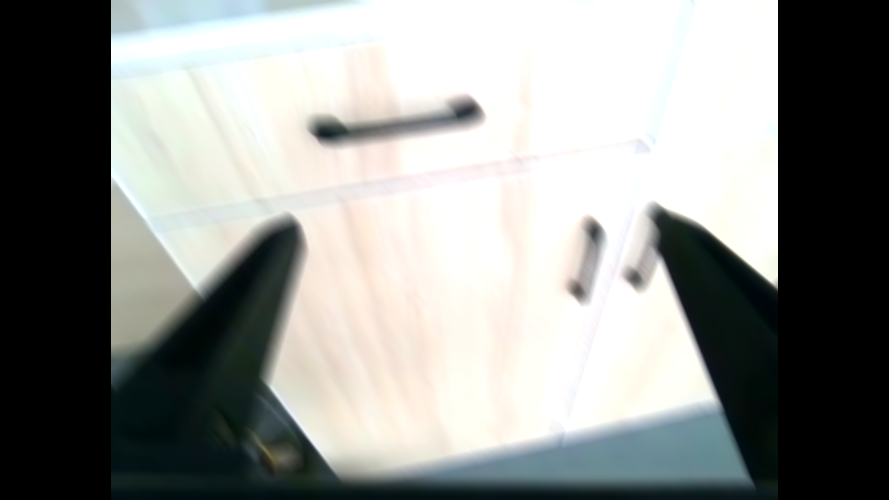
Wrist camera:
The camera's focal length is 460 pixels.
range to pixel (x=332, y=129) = 337 millimetres.
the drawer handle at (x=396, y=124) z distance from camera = 348 millimetres.
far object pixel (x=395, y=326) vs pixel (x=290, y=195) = Pixel (x=395, y=326).
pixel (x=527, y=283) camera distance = 583 millimetres.
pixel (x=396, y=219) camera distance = 442 millimetres.
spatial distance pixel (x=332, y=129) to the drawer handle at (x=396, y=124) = 48 millimetres.
